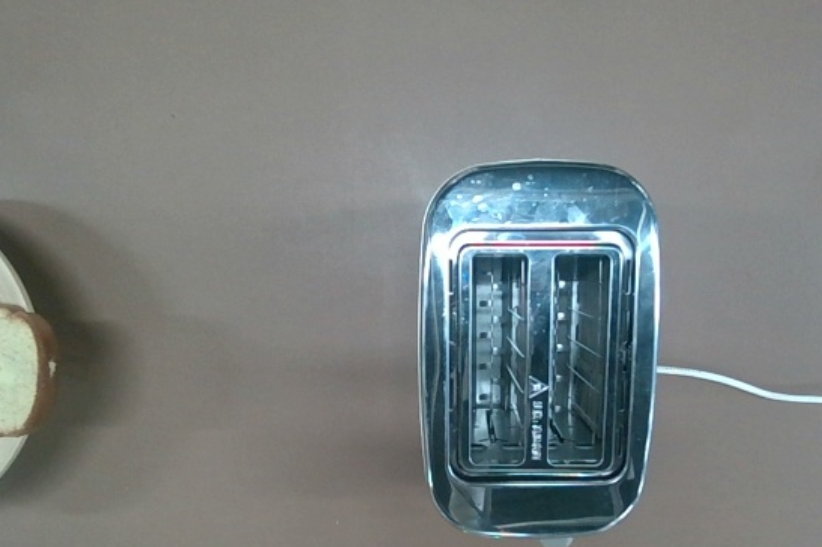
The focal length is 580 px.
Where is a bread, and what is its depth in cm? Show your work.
Pixel: (8, 344)
Opposite edges: (8, 305), (8, 435)
Size in pixels = 435 - 305 = 130 px
Physical size ≈ 12.2 cm
Depth = focal length × physical size / size in pixels = 580 × 12.2 / 130 = 54.4 cm
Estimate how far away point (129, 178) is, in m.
0.542
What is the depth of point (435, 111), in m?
0.527
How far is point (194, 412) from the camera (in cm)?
57.6
